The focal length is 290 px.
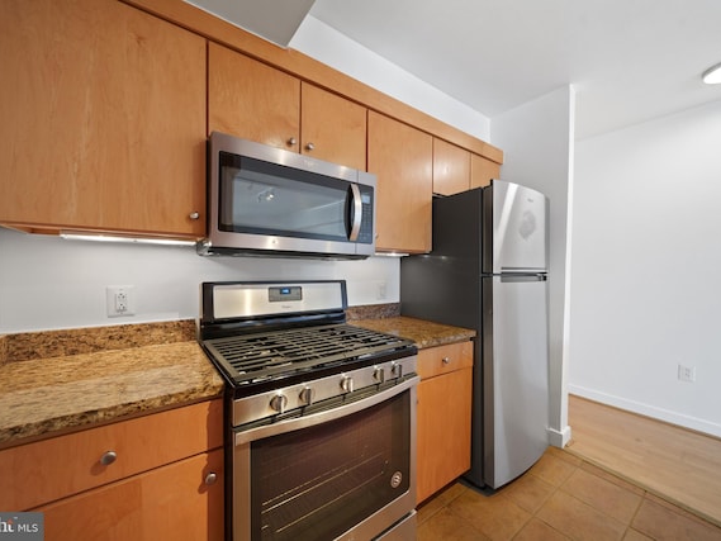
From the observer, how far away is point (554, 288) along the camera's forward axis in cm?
215

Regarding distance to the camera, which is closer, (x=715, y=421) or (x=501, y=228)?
(x=501, y=228)

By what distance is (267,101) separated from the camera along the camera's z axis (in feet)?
4.14

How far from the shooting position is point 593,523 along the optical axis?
1.46 m

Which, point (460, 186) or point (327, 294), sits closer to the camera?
point (327, 294)

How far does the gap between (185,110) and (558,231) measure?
2375 millimetres

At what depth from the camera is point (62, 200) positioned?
91cm

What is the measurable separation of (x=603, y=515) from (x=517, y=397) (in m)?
0.65

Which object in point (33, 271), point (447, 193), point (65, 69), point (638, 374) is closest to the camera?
point (65, 69)

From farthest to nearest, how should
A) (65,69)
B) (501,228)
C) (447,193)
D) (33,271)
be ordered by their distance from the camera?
1. (447,193)
2. (501,228)
3. (33,271)
4. (65,69)

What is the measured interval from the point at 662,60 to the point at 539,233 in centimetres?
131

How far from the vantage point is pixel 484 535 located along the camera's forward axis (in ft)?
4.58

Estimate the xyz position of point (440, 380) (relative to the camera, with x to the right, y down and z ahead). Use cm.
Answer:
(42, 58, 153)

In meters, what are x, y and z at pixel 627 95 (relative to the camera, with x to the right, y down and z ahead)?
(2.06, -1.34, 2.23)

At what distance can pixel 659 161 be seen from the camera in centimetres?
254

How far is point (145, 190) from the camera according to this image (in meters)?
1.03

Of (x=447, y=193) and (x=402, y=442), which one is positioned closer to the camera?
(x=402, y=442)

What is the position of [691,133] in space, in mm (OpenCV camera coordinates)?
(2728, -1126, 2383)

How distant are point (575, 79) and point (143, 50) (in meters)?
2.57

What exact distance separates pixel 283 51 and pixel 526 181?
6.51 ft

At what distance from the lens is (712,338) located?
2.28 metres

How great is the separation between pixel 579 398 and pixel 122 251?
3945 mm

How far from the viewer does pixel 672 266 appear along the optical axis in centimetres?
246
